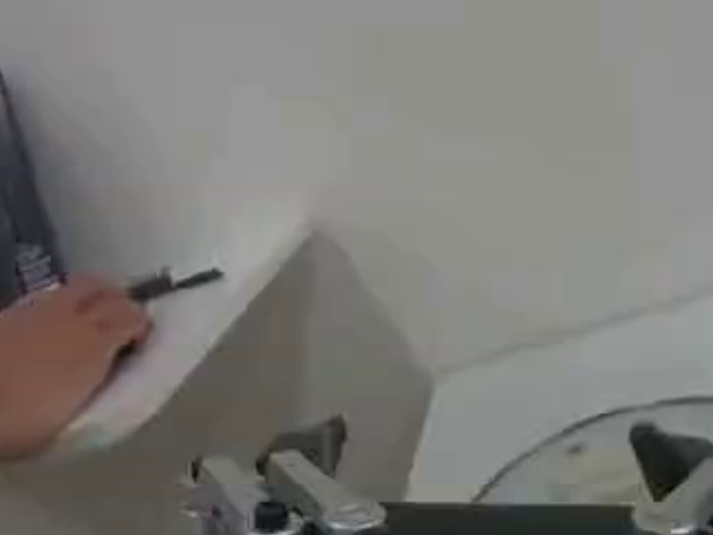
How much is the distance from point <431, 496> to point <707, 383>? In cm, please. 23.7
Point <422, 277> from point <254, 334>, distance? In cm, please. 20.0
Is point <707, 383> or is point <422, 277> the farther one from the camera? point <422, 277>
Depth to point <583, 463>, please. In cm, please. 51.7
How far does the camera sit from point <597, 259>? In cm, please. 67.7
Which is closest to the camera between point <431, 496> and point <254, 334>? point <431, 496>
